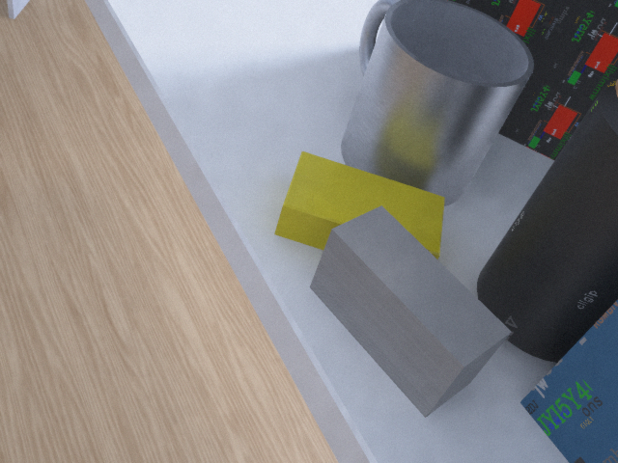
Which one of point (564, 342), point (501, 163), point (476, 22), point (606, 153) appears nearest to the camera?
point (606, 153)

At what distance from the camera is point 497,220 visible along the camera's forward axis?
38.7cm

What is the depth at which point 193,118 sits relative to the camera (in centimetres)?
38.5

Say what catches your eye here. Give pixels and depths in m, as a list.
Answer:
- block (351, 196): 0.337 m

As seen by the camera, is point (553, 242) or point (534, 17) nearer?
point (553, 242)

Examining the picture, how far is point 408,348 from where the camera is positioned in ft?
0.913

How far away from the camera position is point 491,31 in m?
0.371

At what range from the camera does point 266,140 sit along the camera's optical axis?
1.271 ft

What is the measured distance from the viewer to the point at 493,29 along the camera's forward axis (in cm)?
37.0

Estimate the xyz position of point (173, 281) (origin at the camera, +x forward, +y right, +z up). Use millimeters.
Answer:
(1323, -271, -99)

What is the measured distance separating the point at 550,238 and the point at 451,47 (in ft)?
0.512

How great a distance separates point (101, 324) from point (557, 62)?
101.4 cm

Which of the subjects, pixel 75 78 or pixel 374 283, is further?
pixel 75 78

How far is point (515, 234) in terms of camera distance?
0.306 meters

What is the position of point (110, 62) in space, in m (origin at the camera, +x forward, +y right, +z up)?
(1.753, -0.525, 0.449)

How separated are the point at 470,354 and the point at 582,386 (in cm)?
5.1

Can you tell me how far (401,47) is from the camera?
324mm

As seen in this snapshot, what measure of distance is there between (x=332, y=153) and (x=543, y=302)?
0.506ft
